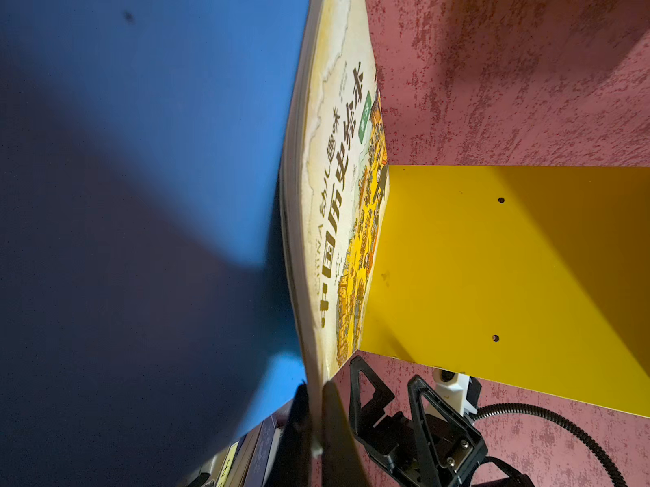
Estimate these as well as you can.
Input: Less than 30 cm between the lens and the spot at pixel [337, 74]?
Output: Yes
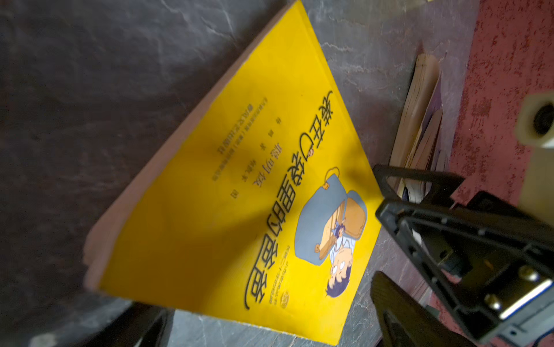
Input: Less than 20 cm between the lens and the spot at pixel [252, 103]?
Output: Yes
